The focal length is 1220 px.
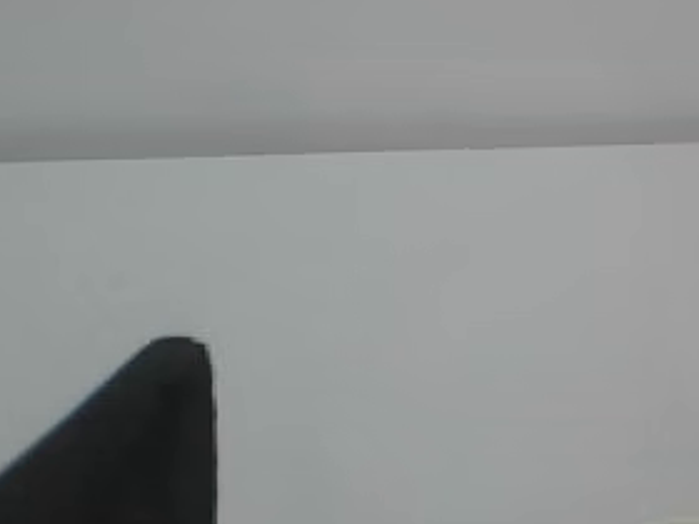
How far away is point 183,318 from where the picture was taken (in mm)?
467

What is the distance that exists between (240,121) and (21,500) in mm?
471

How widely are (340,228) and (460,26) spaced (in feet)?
0.334

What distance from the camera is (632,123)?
562mm

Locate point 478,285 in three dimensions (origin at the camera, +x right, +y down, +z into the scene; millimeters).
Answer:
(50, 9, 481)

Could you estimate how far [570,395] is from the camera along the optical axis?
17.14 inches

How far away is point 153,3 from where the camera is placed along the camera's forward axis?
508mm

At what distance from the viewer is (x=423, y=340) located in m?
0.456

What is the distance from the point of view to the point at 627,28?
1.718 feet

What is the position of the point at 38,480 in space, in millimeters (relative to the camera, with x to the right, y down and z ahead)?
(-22, 15, 94)

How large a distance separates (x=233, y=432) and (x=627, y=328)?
0.151 metres

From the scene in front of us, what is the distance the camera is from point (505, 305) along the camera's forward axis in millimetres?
472

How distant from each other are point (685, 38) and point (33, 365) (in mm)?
300

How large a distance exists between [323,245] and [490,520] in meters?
0.147

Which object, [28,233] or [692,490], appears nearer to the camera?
[692,490]

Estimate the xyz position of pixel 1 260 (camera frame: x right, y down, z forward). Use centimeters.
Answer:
(-13.2, -0.2, 49.1)

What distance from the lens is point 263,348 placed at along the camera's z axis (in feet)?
1.491

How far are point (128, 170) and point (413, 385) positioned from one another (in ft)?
0.573

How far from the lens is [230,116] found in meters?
0.552
